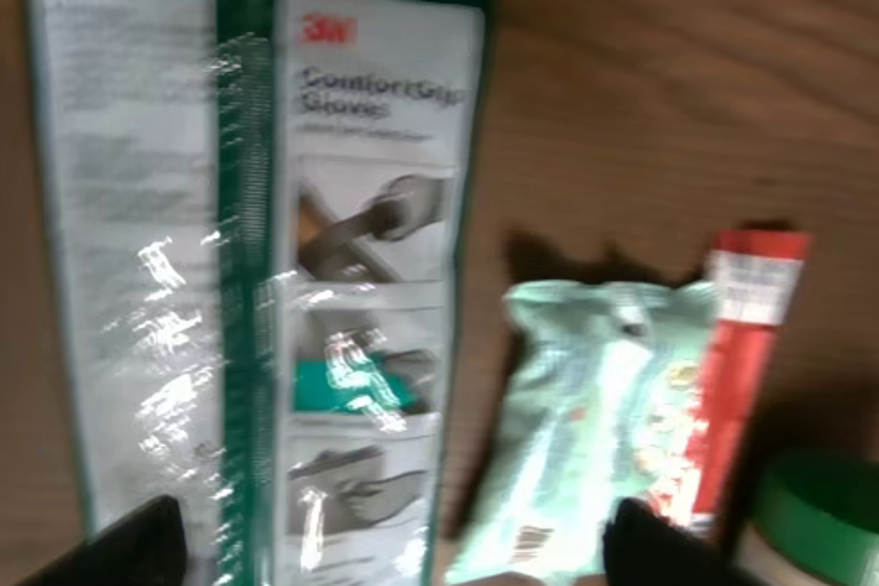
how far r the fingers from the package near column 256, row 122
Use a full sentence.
Measured from the fingertips, the package near column 256, row 122 is 128 millimeters away.
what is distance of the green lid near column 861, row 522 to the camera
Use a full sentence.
Looking through the camera, the green lid near column 861, row 522 is about 198 millimeters away.
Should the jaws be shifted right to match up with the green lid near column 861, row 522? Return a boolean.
True
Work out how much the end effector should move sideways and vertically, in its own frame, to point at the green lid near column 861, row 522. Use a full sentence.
The sideways and vertical offset from the gripper's axis to the green lid near column 861, row 522 is 163 millimeters to the right and 76 millimeters down.
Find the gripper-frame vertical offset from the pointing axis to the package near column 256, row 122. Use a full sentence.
The gripper's vertical error to the package near column 256, row 122, expressed in its own frame, is 50 millimeters up.
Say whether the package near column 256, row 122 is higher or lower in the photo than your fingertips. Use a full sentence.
The package near column 256, row 122 is higher in the photo.
